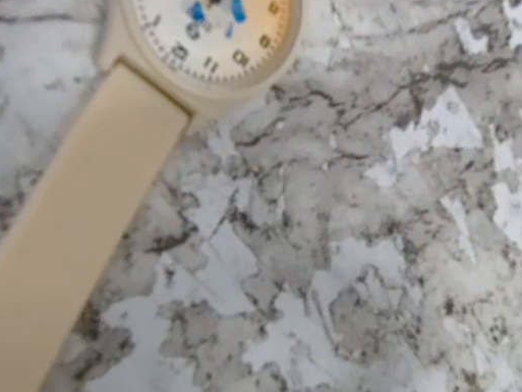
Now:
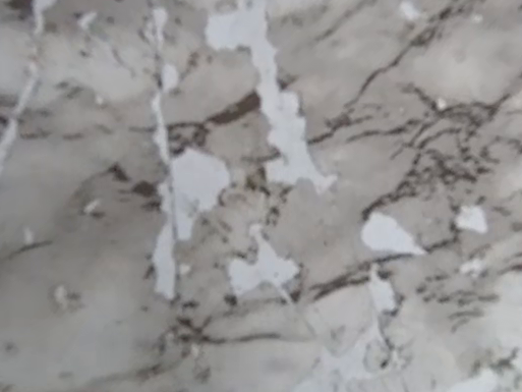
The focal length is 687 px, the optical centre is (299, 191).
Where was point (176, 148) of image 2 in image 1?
out of view
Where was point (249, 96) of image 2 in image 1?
out of view
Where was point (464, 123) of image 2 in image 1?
out of view
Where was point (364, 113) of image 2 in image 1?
out of view
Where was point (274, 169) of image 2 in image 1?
out of view
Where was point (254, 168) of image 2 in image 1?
out of view
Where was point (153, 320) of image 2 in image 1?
out of view
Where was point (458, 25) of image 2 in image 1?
out of view
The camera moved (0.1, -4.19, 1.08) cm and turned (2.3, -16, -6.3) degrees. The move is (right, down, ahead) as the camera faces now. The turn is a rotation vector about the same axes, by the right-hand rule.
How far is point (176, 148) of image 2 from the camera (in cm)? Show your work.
Match in image 1: out of view, so can't triangulate
Depth by eye ≈ 9.6 cm
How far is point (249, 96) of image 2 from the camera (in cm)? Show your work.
Match in image 1: out of view, so can't triangulate
Depth by eye ≈ 9.8 cm
